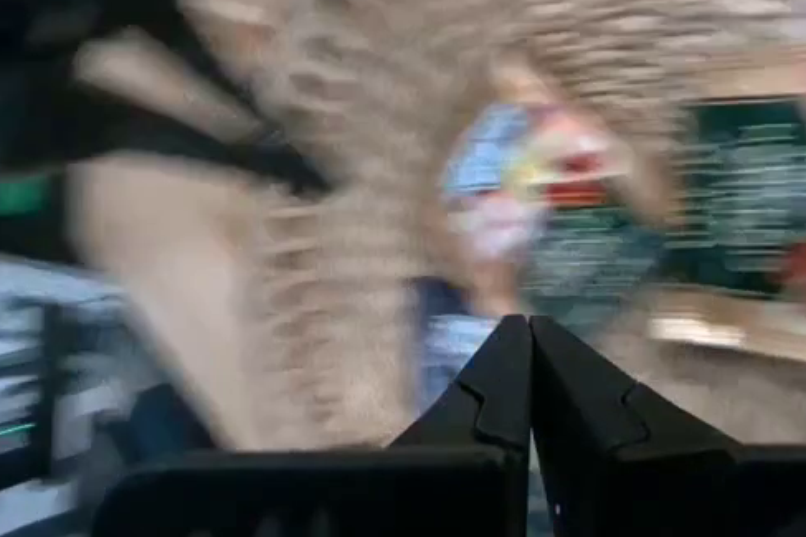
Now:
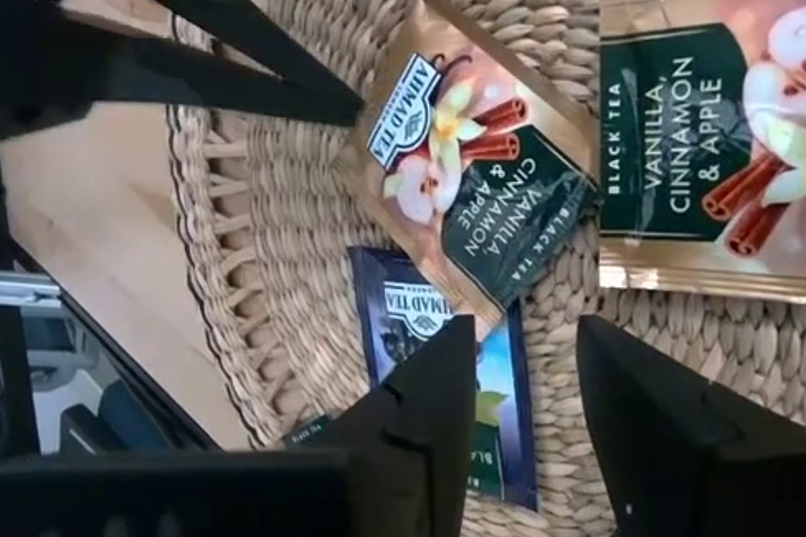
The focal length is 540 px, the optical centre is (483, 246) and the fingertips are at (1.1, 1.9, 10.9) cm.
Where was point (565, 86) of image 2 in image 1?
[648, 142]
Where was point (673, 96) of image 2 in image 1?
[758, 160]
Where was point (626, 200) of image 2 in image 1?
[701, 255]
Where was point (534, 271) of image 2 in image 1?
[599, 318]
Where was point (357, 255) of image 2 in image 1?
[424, 285]
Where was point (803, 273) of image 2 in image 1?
out of view
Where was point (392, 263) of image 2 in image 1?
[454, 298]
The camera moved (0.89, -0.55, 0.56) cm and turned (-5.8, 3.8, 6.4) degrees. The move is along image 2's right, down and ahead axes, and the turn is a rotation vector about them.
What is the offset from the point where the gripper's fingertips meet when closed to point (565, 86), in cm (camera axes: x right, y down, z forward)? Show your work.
Same point in image 1: (648, 142)
Lens distortion: small
With the camera's turn undone = (648, 142) rotated by (5.8, -3.8, -6.4) degrees = (598, 70)
Disparity in x = 598 − 565 = 33 px
Pixels from centre = 598 − 483 = 115 px
Depth = (focal length × move right − pixels from centre × move ahead) / disparity = (540 × 0.89 − 115 × 0.56) / 33 = (480.6 − 64.4) / 33 = 416.2 / 33 = 12.6 cm
Right of the camera = (x − centre x) × depth / focal length = (565 − 483) × 12.6 / 540 = 1.9 cm
Down from the camera = (y − centre y) × depth / focal length = (86 − 246) × 12.6 / 540 = -3.7 cm
From the fingertips = (right, down, depth) − fingertips = (1.9, -3.7, 12.6) − (1.1, 1.9, 10.9) = (0.8, -5.6, 1.7) cm
Between the fingers? no
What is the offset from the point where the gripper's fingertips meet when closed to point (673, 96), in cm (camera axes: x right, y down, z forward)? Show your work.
Same point in image 1: (758, 160)
Lens distortion: small
With the camera's turn undone = (758, 160) rotated by (5.8, -3.8, -6.4) degrees = (706, 78)
Disparity in x = 706 − 673 = 33 px
Pixels from centre = 706 − 483 = 223 px
Depth = (focal length × move right − pixels from centre × move ahead) / disparity = (540 × 0.89 − 223 × 0.56) / 33 = (480.6 − 124.88) / 33 = 355.72 / 33 = 10.8 cm
Right of the camera = (x − centre x) × depth / focal length = (673 − 483) × 10.8 / 540 = 3.8 cm
Down from the camera = (y − centre y) × depth / focal length = (96 − 246) × 10.8 / 540 = -3.0 cm
From the fingertips = (right, down, depth) − fingertips = (3.8, -3.0, 10.8) − (1.1, 1.9, 10.9) = (2.7, -4.9, -0.1) cm
Between the fingers? no
